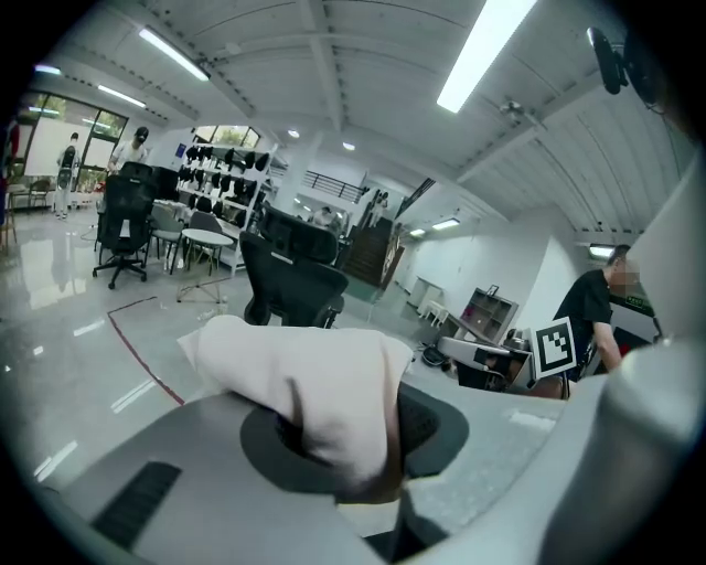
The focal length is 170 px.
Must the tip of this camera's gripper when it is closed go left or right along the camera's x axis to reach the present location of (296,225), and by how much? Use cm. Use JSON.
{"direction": "left", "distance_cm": 21.6}

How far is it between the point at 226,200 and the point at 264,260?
2.257 meters

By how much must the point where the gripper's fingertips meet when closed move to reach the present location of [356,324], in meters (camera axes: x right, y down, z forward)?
(0.041, 0.604, 2.420)

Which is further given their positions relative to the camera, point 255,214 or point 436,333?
point 436,333

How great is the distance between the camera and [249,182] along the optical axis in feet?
6.232

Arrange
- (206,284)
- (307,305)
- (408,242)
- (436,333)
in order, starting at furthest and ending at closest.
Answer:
(408,242) → (436,333) → (206,284) → (307,305)

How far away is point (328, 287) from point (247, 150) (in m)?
2.616

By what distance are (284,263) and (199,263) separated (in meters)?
2.526

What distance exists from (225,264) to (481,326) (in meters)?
4.287

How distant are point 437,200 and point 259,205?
3418 mm

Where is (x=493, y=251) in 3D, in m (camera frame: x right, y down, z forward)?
(2.582, -0.585, 2.519)

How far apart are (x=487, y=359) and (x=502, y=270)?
9.919ft

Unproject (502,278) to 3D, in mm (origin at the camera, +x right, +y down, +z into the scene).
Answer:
(2372, -64, 2139)

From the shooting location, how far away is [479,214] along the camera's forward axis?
3041 millimetres

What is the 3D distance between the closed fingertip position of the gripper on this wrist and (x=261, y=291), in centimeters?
86.3

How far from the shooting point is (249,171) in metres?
1.941

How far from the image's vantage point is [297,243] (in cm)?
59.9

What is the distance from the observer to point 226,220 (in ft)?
7.239

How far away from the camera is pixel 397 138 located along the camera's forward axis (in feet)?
6.791

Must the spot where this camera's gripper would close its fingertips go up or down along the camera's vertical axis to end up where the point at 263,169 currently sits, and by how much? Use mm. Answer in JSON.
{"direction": "up", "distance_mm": 1605}

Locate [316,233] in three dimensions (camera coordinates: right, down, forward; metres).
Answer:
(-0.137, -0.179, 0.583)

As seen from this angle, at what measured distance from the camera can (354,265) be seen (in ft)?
17.825

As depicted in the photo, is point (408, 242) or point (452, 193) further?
point (408, 242)

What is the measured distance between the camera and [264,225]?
584 millimetres

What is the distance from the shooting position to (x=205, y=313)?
4.011 feet

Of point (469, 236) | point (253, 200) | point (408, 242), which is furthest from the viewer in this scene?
point (408, 242)

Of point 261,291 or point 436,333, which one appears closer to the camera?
point 261,291
